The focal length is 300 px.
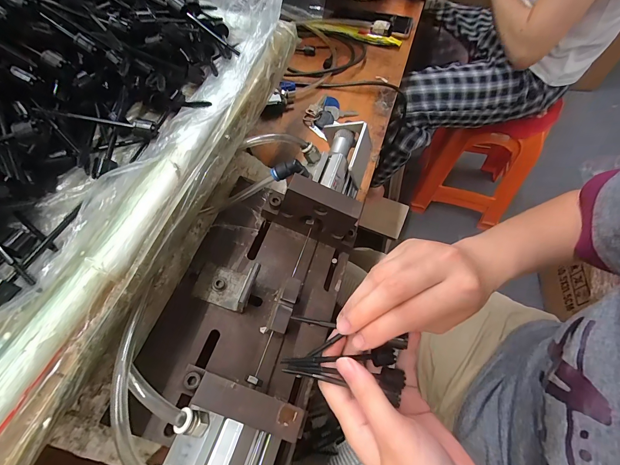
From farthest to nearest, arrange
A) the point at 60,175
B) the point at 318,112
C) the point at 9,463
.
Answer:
the point at 318,112 > the point at 60,175 > the point at 9,463

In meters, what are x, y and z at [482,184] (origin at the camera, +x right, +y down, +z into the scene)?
(0.817, -0.228, 1.419)

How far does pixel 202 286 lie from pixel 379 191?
84.9 centimetres

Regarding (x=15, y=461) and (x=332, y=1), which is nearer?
(x=15, y=461)

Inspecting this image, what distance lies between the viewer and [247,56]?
0.839 feet

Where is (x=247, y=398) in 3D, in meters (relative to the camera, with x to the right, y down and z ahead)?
(-0.040, 0.106, 0.194)

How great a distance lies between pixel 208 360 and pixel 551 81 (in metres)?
0.931

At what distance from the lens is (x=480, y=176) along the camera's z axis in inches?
55.05

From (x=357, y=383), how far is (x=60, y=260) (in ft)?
0.700

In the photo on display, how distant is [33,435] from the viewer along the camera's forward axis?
0.157 metres

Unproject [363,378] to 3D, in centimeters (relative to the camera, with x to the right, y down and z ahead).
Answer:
(3.6, 9.9, 20.4)

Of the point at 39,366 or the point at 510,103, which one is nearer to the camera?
the point at 39,366

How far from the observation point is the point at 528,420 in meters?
0.277

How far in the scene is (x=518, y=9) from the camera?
0.640 metres

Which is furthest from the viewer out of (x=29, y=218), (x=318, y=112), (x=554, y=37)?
(x=554, y=37)

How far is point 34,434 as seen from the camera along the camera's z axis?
15.7 centimetres

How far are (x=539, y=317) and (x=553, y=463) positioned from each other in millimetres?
281

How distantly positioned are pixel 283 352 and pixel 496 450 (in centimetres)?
24.4

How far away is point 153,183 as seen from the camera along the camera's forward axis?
8.65 inches

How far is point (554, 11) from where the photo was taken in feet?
1.795

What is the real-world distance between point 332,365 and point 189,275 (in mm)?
152

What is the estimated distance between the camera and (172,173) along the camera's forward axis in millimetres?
227
